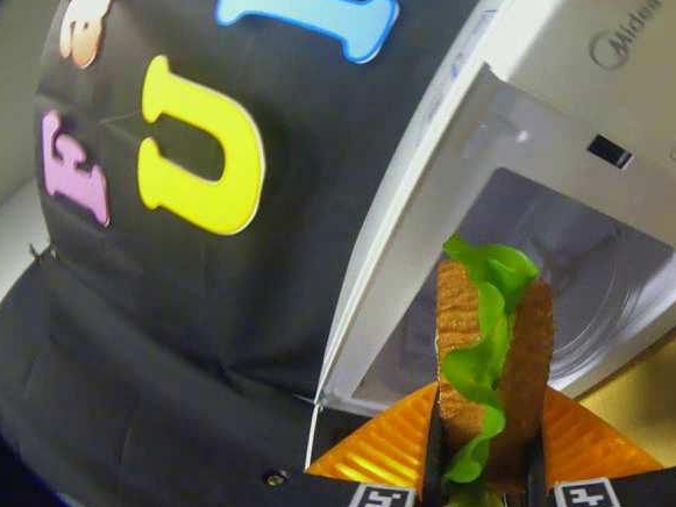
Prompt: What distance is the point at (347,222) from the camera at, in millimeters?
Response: 539 millimeters

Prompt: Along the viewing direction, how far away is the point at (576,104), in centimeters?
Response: 8.9 centimeters

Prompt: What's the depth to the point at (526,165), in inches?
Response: 5.3 inches

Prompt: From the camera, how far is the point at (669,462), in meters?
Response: 0.142 meters

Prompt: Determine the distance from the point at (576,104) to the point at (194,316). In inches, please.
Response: 32.3 inches

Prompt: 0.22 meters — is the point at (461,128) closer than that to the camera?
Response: Yes

